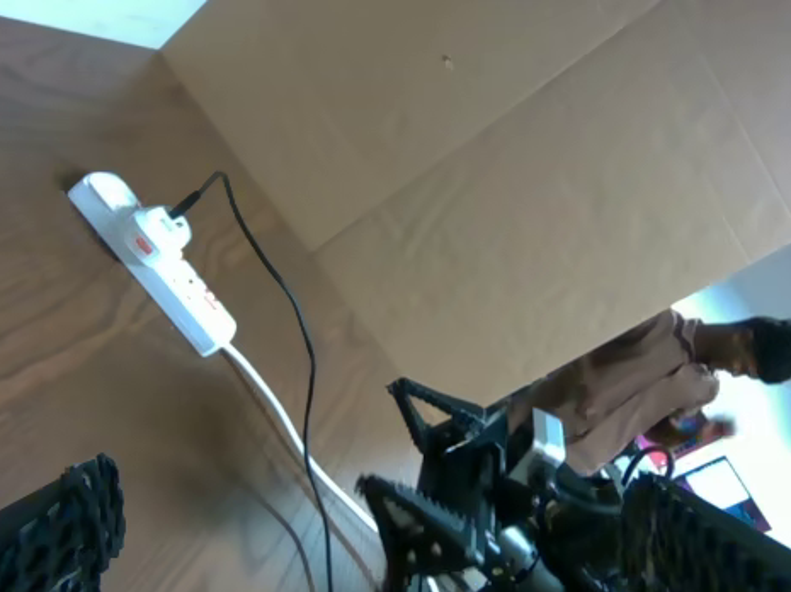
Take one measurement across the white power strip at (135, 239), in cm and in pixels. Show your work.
Actual span ≈ 20.7 cm
Edge pixels: (85, 176), (222, 347)
Apparent span = sqrt((222 - 85)^2 + (347 - 176)^2) = 219 px
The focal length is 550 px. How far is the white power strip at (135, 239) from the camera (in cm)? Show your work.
Distance from the camera = focal length * actual span / apparent span = 550 * 20.7 / 219 = 52.0 cm
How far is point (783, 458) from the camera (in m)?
3.495
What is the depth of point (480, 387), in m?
1.007
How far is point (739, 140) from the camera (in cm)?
79.9
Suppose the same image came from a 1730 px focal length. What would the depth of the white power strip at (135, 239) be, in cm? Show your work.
Distance from the camera = focal length * actual span / apparent span = 1730 * 20.7 / 219 = 163.5 cm
